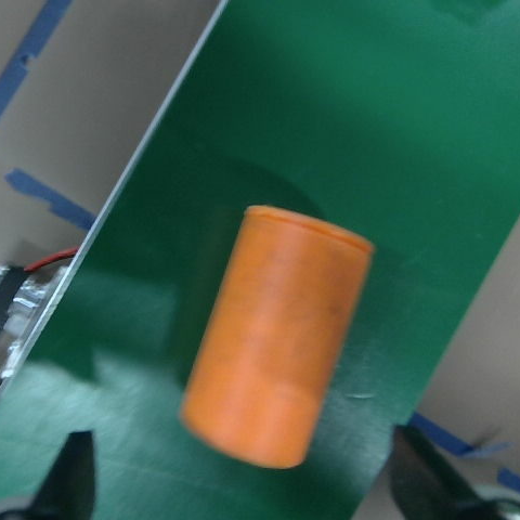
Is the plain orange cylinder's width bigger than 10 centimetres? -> No
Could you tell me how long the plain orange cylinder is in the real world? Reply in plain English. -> The overall length of the plain orange cylinder works out to 8.4 centimetres.
